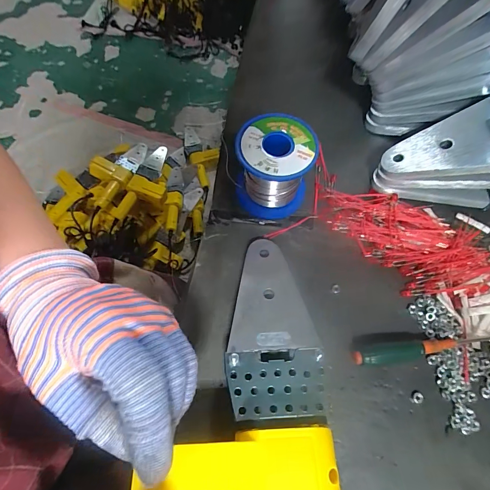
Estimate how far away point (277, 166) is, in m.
0.251
